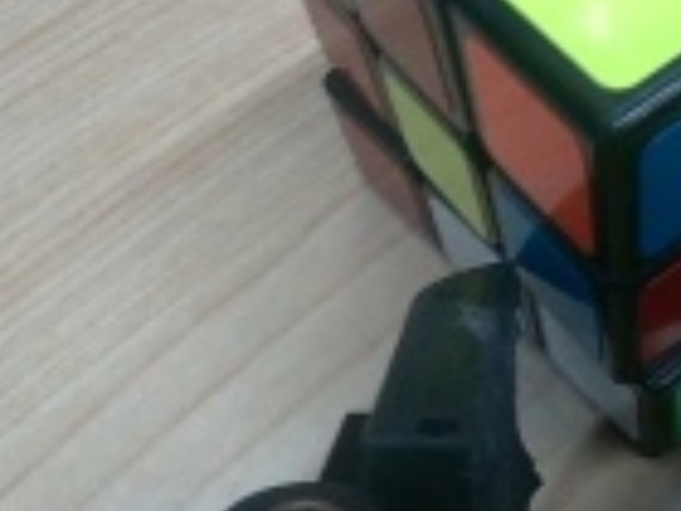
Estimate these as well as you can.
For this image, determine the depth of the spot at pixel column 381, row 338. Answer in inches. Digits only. 5.0
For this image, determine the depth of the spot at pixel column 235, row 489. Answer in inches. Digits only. 4.8
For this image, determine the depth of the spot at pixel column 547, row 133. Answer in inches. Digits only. 2.7
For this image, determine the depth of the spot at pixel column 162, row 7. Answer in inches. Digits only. 6.6
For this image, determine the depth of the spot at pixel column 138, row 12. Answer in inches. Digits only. 6.7
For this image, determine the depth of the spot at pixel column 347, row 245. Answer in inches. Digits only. 5.4
